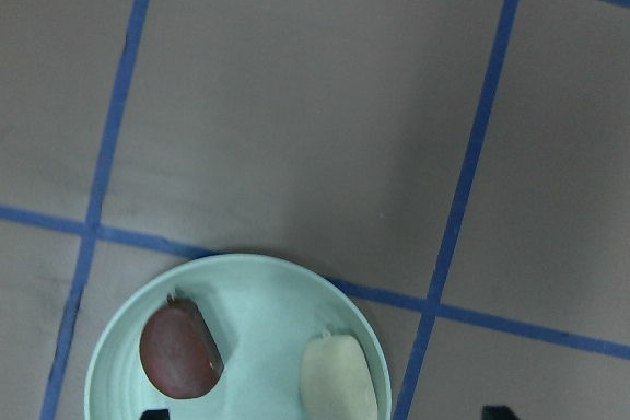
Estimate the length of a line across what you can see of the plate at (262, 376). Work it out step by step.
True size ≈ 19.6 cm
Edges: (86, 376), (388, 376)
Size in the image = 388 − 86 = 302 px
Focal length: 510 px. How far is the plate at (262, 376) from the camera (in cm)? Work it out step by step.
Depth = focal length × true size ÷ size in the image = 510 × 19.6 ÷ 302 = 33.1 cm
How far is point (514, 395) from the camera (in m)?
0.365
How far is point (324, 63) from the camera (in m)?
0.346
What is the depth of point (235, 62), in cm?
34.4
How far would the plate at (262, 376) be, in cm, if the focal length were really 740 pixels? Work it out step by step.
Depth = focal length × true size ÷ size in the image = 740 × 19.6 ÷ 302 = 48.0 cm
